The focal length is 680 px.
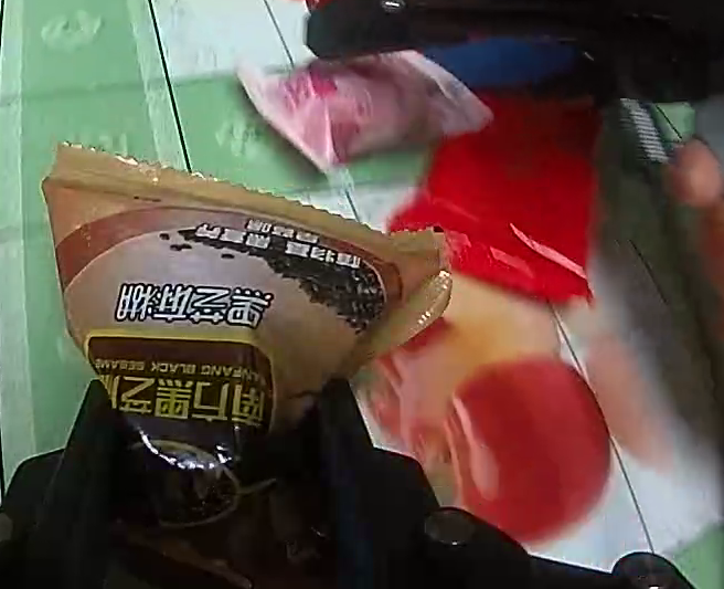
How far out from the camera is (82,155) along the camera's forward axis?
12.0cm

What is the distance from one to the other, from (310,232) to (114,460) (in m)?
0.051

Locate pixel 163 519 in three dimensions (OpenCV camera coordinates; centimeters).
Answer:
(-3.1, 3.8, 10.4)

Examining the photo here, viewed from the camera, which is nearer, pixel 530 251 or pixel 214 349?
pixel 214 349

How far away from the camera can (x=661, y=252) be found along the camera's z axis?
0.225 m

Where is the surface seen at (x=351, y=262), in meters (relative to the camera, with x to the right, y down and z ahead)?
(-0.002, -0.006, 0.120)

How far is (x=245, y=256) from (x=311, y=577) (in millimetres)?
56

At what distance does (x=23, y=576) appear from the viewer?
6.9cm

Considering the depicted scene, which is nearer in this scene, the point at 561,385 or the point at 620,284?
the point at 561,385

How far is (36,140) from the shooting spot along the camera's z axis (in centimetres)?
19.4

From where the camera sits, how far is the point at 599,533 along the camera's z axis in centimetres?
16.5

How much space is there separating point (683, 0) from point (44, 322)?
0.545 feet

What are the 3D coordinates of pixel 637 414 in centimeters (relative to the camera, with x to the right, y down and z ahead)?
(8.2, 3.6, 18.7)

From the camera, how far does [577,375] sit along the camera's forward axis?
0.190m

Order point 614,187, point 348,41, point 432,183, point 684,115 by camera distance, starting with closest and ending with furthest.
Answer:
point 348,41 < point 432,183 < point 614,187 < point 684,115

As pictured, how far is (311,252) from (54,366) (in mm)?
81

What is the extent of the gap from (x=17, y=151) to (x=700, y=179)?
193mm

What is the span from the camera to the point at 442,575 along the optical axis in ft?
0.254

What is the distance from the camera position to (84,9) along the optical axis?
0.767 ft

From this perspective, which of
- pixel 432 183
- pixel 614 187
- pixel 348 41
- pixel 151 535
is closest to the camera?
pixel 151 535

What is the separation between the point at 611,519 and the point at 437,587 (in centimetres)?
11.1

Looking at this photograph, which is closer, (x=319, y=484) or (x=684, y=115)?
(x=319, y=484)

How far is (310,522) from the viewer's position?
0.110 meters
